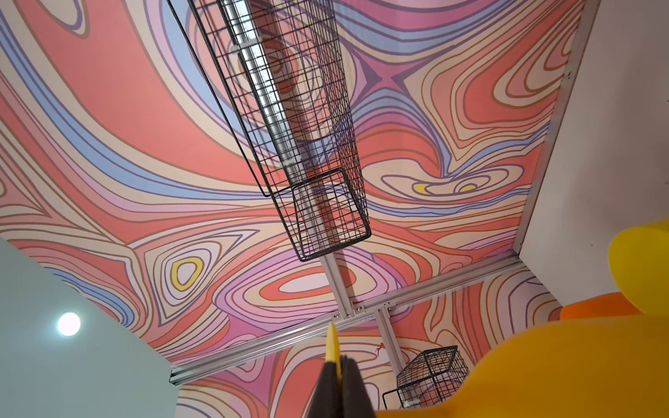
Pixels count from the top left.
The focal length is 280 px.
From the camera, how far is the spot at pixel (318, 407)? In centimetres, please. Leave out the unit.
7.0

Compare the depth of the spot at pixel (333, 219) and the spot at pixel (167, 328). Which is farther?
spot at pixel (167, 328)

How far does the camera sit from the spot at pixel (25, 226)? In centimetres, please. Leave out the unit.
45.2

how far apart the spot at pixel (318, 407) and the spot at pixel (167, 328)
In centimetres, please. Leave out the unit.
73.9

